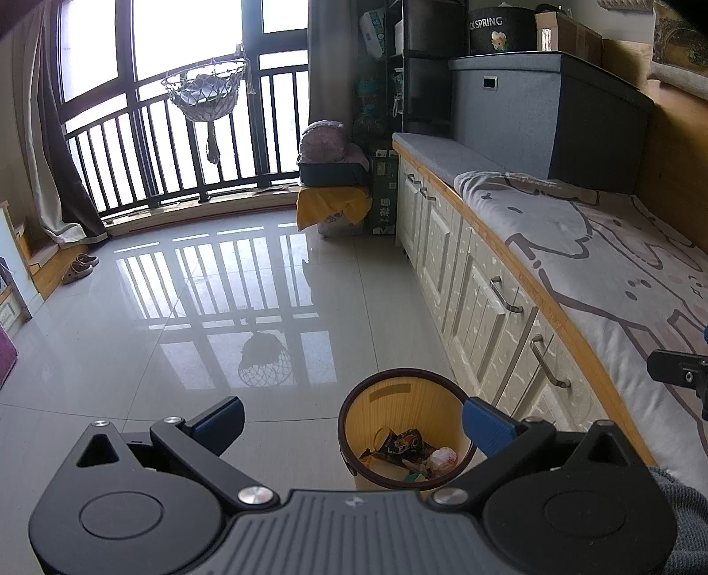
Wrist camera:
Quick one: depth of the grey storage box at (544, 115) (inches)? Round it.
about 23 in
Which sits in front relative to the camera, the dark wrapper at (405, 445) or the yellow-draped stool at (332, 208)?
the dark wrapper
Under 60 in from the camera, the round yellow trash bin at (398, 398)? Yes or no?
yes
Can you measure the grey storage box at (544, 115) to the round yellow trash bin at (398, 398) (inches)? Round it.
about 30 in
When you look at this photo, can you tell me which of the two, the spot at (533, 348) or the spot at (588, 407), is positioned farther away from the camera that took it?
the spot at (533, 348)
Checking: how far is the yellow-draped stool at (332, 208) from the dark wrapper at (405, 445) (inches)? Round it.
about 44 in
Guess how far the spot at (136, 160) is from the lens. In inches, please. Round it.
about 67 in
